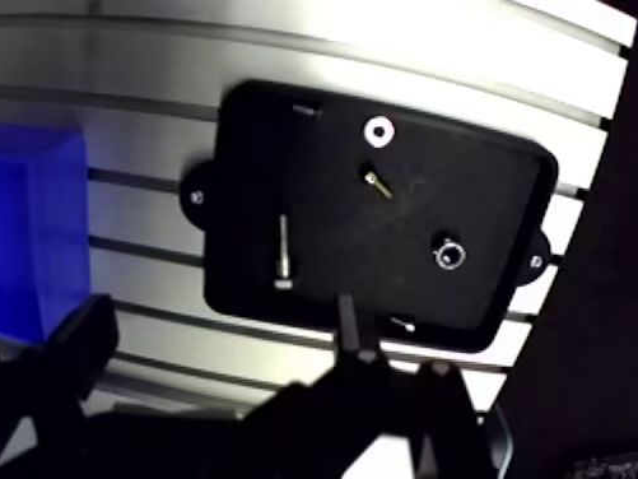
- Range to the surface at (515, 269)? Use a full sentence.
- Relative to the camera, the surface at (515, 269) sits at a depth of 30.0 cm.
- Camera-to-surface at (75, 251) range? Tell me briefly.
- The surface at (75, 251) is at a depth of 29.5 cm.
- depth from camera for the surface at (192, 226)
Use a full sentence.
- The camera's distance to the surface at (192, 226) comes out to 30.8 cm.
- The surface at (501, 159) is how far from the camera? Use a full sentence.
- From the lens, the surface at (501, 159) is about 28.0 cm away.
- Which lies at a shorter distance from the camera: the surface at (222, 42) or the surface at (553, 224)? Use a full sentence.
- The surface at (222, 42) and the surface at (553, 224) differ in depth, and the closer of them is the surface at (222, 42).
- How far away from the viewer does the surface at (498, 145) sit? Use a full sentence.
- The camera's distance to the surface at (498, 145) comes out to 27.6 cm.
